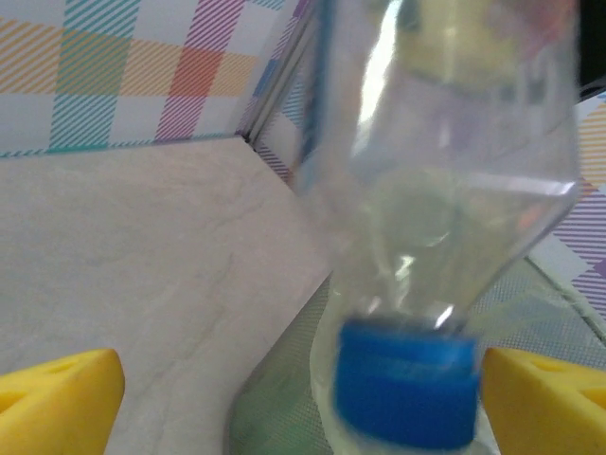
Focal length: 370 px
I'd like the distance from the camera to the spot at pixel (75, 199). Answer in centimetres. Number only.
47.9
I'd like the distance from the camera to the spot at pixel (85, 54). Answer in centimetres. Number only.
46.6
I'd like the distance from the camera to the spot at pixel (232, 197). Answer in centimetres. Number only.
64.8
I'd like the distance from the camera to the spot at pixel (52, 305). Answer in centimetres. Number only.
37.7
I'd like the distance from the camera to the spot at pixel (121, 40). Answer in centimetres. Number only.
48.6
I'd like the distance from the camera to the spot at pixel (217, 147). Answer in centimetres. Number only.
73.3
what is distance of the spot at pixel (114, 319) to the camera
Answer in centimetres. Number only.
39.9
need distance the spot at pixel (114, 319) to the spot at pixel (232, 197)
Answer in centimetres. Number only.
30.4
